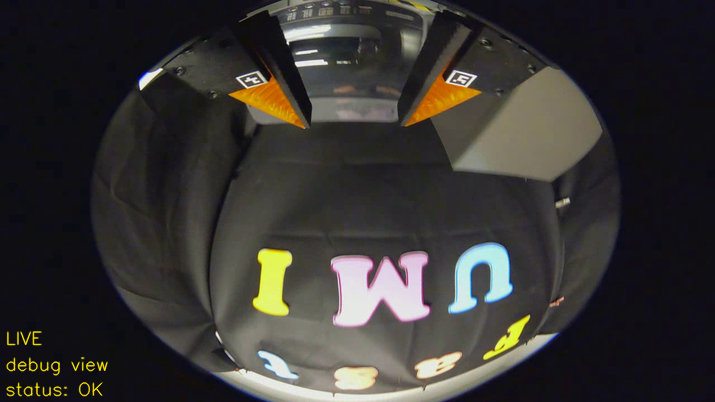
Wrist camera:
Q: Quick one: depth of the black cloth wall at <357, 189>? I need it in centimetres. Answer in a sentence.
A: I'd say 65.9 centimeters.
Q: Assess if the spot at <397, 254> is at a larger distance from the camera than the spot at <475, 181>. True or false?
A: false
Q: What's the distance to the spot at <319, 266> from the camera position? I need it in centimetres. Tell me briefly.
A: 54.1 centimeters from the camera.
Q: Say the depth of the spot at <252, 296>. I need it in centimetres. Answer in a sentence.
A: That's 48.5 centimeters.
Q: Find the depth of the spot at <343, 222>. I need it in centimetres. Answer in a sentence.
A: I'd estimate 60.6 centimeters.
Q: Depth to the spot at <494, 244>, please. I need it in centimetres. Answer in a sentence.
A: The depth is 53.2 centimeters.
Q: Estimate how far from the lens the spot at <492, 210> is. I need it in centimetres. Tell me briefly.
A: Somewhere near 59.2 centimeters.
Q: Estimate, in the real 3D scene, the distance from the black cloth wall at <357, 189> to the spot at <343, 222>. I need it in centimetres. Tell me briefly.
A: Estimated: 14.6 centimeters.
